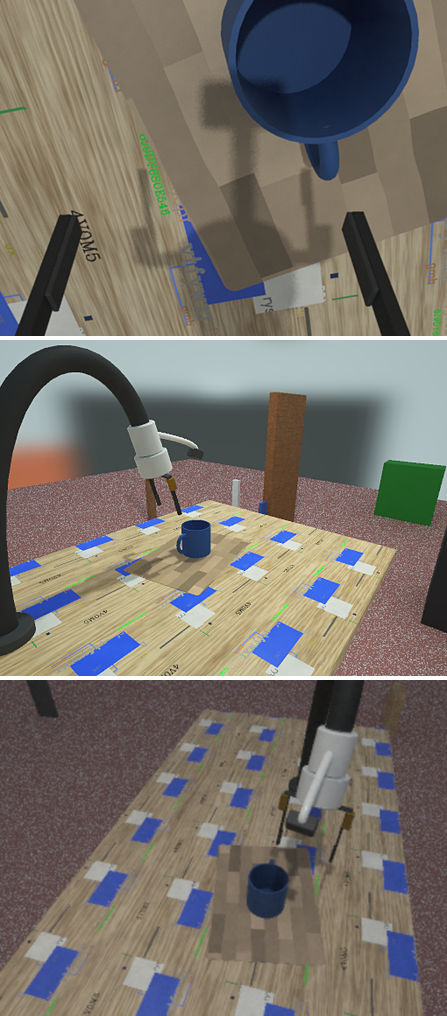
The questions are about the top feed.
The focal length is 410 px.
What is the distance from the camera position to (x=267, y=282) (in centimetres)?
33.3

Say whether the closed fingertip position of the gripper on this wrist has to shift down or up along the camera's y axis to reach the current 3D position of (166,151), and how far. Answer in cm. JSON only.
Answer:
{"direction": "up", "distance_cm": 3.2}

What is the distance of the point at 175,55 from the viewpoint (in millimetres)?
251

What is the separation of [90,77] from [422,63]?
0.211m

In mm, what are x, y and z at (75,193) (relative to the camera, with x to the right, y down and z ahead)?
(-105, 18, 290)

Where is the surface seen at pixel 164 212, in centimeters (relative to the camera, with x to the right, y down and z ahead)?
(-4.3, 3.2, 30.0)

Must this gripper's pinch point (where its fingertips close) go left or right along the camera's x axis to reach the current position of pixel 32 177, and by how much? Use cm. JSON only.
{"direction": "left", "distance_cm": 12.9}

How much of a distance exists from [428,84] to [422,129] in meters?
0.031

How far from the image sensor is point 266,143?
0.279m

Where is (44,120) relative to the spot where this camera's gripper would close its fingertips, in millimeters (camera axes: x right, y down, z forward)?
(-113, -52, 110)

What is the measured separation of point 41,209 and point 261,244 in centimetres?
16.6

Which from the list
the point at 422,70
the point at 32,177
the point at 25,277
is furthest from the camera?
the point at 25,277

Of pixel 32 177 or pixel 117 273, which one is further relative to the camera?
pixel 117 273

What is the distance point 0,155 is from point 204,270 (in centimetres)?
17.0

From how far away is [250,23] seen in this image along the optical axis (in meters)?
0.241

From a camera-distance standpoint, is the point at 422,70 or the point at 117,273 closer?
the point at 422,70

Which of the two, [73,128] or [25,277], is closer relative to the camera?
[73,128]

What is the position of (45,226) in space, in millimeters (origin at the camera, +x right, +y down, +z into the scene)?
(-131, 43, 300)

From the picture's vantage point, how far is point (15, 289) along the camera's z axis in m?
0.324

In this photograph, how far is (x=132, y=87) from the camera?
25.8 cm

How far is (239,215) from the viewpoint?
303 mm

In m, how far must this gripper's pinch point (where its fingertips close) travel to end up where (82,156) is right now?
0.156

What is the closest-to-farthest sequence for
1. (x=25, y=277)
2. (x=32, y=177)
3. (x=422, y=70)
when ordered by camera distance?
1. (x=422, y=70)
2. (x=32, y=177)
3. (x=25, y=277)

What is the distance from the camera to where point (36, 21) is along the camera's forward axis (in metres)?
0.239

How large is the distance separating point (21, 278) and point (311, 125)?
0.257 m

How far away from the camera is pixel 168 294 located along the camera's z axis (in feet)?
1.095

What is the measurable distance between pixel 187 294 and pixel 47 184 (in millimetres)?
141
